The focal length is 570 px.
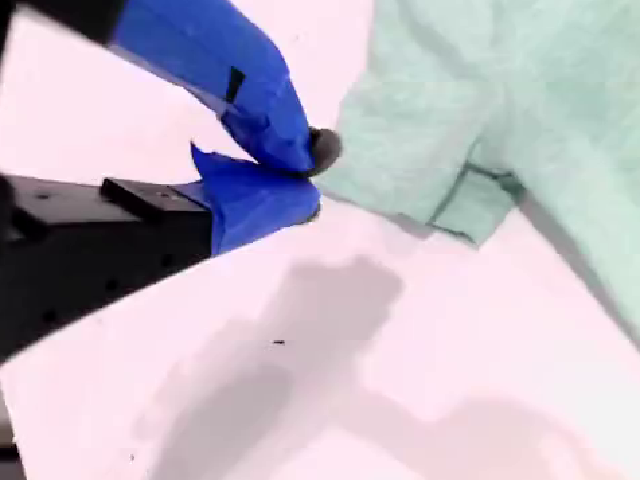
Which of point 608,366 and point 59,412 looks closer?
point 608,366

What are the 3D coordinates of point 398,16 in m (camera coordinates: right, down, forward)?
(0.028, -0.086, 0.196)

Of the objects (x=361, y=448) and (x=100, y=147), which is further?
(x=100, y=147)

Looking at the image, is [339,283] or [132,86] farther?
[132,86]

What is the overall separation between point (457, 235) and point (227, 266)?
9.4cm

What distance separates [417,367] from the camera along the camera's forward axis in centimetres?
17.7

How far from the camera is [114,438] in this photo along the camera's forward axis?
242mm

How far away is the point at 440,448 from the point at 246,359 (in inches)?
3.04

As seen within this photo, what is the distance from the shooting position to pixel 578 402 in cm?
15.1

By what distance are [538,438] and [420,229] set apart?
0.239 feet

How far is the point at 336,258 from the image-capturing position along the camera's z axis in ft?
0.66

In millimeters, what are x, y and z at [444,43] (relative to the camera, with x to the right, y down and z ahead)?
(41, -72, 185)

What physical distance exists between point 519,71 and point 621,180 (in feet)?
0.16

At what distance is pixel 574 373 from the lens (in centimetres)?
15.3

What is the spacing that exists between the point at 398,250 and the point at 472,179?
0.116ft

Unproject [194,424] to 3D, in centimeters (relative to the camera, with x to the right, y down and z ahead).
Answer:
(-4.4, 7.2, 22.1)

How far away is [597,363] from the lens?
0.15 metres

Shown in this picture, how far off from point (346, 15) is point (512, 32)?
73 millimetres

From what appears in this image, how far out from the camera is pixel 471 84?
0.584 feet

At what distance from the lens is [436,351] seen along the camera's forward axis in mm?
175

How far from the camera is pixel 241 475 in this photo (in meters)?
0.21
